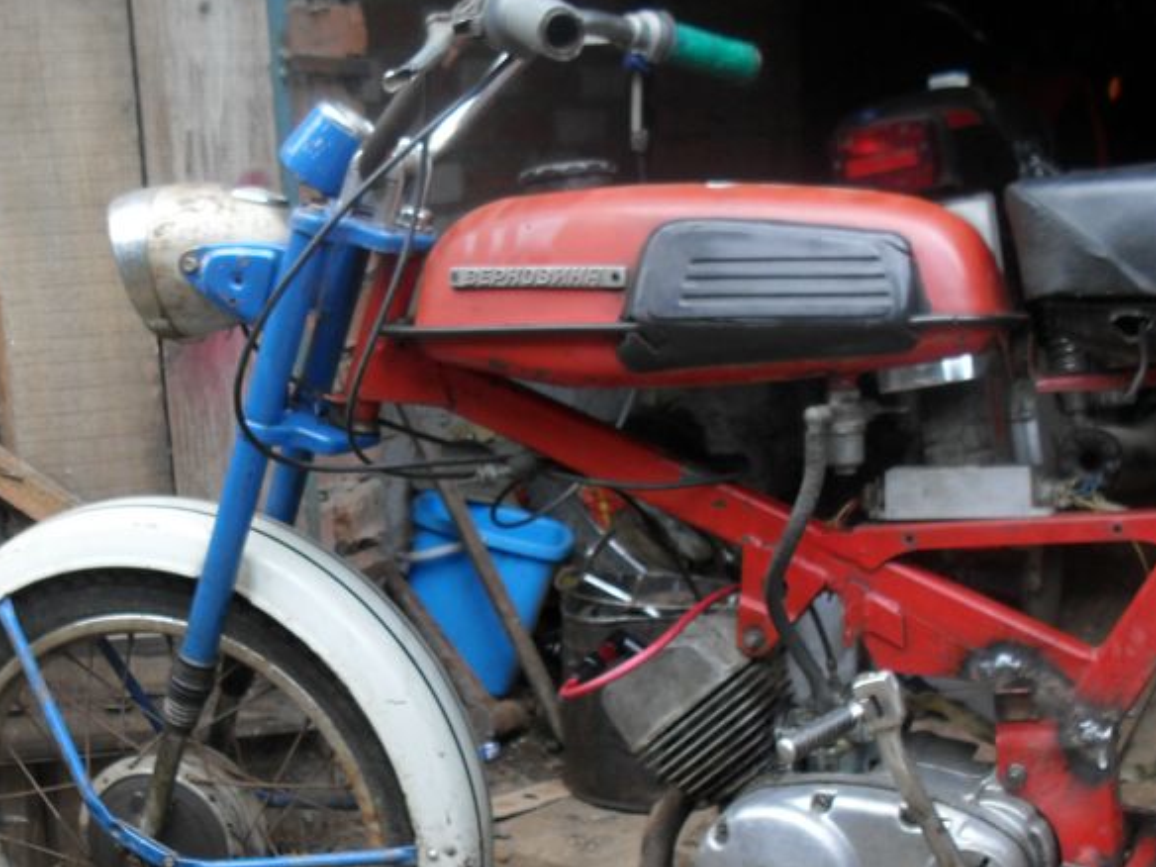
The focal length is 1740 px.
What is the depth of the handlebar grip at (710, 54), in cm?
165.3
